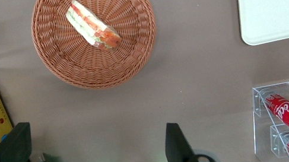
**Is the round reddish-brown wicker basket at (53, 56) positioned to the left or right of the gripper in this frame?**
Left.

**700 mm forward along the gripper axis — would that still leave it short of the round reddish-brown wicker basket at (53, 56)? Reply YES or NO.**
NO.

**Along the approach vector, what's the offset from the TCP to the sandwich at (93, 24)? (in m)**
0.334 m.

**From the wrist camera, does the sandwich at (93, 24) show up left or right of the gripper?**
Left.

